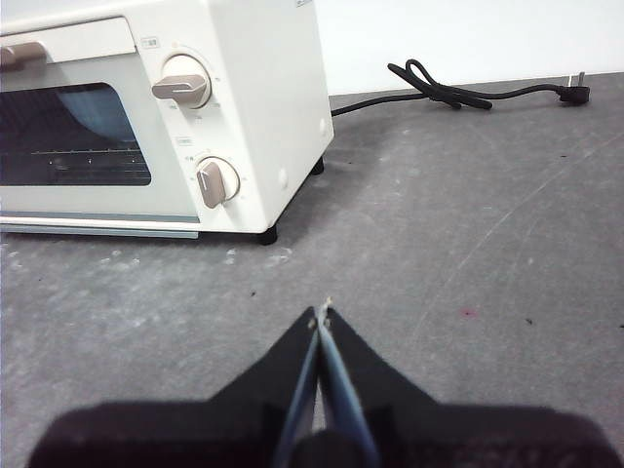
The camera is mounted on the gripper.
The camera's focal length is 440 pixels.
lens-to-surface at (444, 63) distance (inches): 27
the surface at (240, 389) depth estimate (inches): 3
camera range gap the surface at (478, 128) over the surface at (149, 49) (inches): 10
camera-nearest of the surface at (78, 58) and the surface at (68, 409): surface at (68, 409)
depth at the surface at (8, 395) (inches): 12
